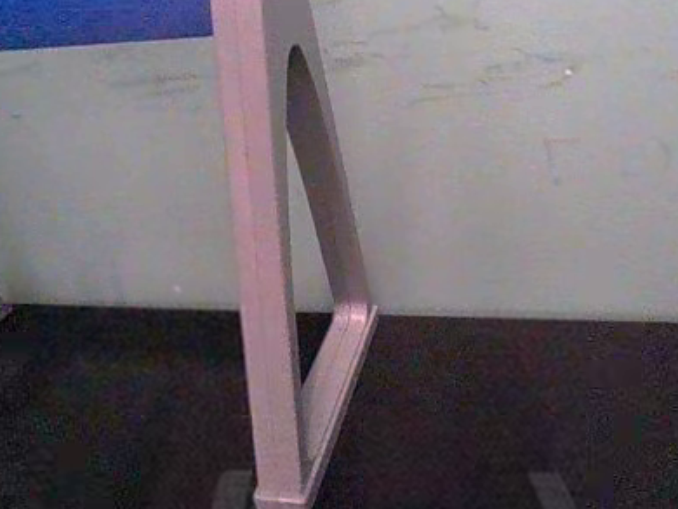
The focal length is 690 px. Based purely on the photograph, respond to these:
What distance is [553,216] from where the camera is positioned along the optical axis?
0.402 m

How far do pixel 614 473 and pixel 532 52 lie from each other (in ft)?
0.712

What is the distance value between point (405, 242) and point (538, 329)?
0.319 ft

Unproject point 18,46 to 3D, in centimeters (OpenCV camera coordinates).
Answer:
(-13.5, -8.8, 29.3)

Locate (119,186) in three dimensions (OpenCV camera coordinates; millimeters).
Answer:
(-148, -46, 467)

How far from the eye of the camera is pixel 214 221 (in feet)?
1.520

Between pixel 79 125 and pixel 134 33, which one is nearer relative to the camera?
pixel 134 33

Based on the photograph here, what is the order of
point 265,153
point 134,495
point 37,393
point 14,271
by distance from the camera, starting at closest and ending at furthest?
1. point 265,153
2. point 134,495
3. point 37,393
4. point 14,271

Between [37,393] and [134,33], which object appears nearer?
[134,33]

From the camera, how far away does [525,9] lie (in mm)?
355

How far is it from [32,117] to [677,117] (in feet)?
1.296

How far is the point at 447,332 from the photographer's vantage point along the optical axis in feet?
1.387

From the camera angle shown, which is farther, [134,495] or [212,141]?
[212,141]

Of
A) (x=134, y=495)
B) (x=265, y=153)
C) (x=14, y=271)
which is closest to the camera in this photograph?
(x=265, y=153)

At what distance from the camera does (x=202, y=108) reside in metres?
0.427

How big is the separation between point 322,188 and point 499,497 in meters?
0.179

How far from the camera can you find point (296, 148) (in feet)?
1.146

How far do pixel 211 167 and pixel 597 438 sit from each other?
0.280 meters

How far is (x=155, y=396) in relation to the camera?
0.402 metres

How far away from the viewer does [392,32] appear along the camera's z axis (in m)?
0.376

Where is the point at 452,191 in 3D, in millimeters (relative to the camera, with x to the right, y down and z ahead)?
(68, -37, 409)

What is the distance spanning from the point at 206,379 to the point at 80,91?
0.655 feet

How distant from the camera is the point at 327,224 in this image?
38.8 centimetres
